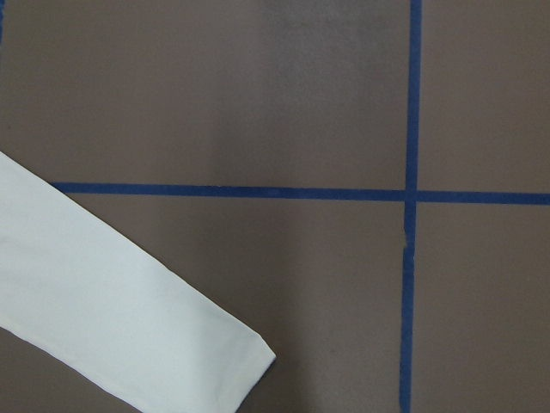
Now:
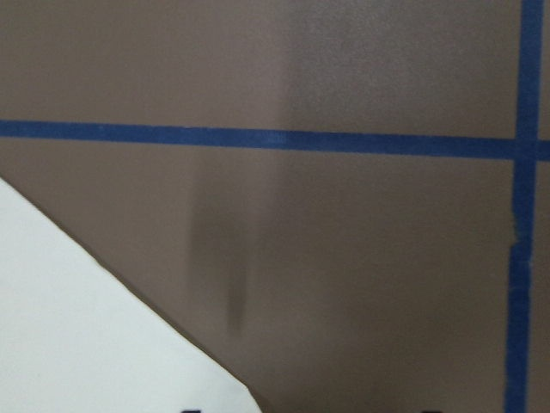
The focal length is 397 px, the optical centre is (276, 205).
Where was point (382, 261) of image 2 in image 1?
[260, 231]
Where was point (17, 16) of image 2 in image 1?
[55, 71]
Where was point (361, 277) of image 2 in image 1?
[248, 238]
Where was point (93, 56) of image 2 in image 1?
[103, 101]
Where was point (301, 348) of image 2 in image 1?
[213, 275]
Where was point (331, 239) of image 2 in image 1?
[233, 217]
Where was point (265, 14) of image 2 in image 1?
[206, 88]
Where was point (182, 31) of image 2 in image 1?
[157, 93]
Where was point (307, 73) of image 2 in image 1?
[227, 125]
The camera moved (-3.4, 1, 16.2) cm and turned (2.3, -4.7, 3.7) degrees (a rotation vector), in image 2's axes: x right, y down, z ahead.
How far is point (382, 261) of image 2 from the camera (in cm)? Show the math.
Same point in image 1: (260, 231)
Lens distortion: small
Without the rotation = (260, 231) rotated by (-2.3, 4.7, -3.7) degrees = (295, 247)
Disparity in x = 295 - 382 = -87 px
Pixels from centre = 295 - 276 = 19 px
Depth = (focal length * move right - pixels from centre * move ahead) / disparity = (397 * (-3.4) - 19 * 16.2) / (-87) = (-1349.8 - 307.8) / (-87) = -1657.6 / (-87) = 19.1 cm
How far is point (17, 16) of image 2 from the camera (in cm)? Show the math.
Same point in image 1: (55, 71)
Lens distortion: small
Without the rotation = (55, 71) rotated by (-2.3, 4.7, -3.7) degrees = (91, 106)
Disparity in y = 106 - 16 = 90 px
Pixels from centre = 106 - 205 = -99 px
Depth = (focal length * move down - pixels from centre * move ahead) / disparity = (397 * 1 - (-99) * 16.2) / 90 = (397 - (-1603.8)) / 90 = 2000.8 / 90 = 22.2 cm
